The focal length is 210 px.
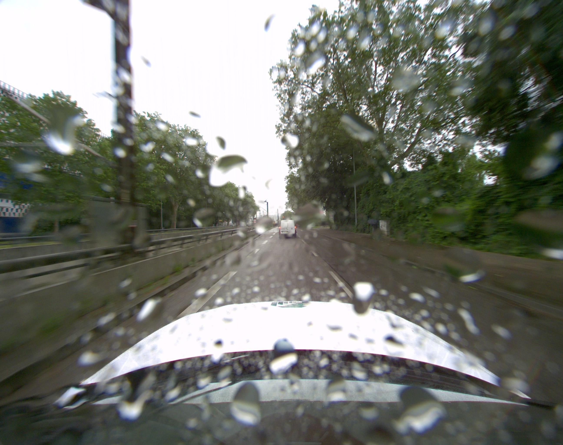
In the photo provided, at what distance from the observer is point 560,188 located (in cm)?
673

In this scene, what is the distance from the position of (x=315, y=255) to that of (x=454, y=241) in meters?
7.57

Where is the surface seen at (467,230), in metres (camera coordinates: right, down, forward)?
(8.71, 0.43, 10.08)

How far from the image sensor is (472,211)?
31.6 ft

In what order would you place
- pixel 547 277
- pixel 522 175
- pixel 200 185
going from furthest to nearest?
pixel 200 185 → pixel 522 175 → pixel 547 277

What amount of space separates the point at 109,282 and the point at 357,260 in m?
7.52

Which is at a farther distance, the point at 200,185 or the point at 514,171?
the point at 200,185

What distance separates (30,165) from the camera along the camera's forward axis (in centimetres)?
2030

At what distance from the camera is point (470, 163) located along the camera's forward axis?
27311mm

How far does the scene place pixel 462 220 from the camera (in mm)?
10237

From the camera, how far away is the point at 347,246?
1349cm

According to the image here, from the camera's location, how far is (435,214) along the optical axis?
1327cm

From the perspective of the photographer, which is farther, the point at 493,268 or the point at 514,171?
the point at 514,171

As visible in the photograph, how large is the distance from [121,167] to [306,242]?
42.1 ft

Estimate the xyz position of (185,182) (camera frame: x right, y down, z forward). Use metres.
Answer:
(-26.24, -9.99, 55.35)

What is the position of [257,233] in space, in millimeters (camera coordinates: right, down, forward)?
(-3601, 1573, 27627)

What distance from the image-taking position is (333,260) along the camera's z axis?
8.35m

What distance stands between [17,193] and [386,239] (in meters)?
34.4

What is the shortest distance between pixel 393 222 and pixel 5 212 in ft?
208

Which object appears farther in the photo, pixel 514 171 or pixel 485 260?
pixel 514 171

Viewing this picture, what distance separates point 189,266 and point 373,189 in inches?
743

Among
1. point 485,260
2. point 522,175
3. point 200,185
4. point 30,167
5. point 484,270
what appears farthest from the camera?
point 200,185

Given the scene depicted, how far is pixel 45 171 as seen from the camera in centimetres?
2032
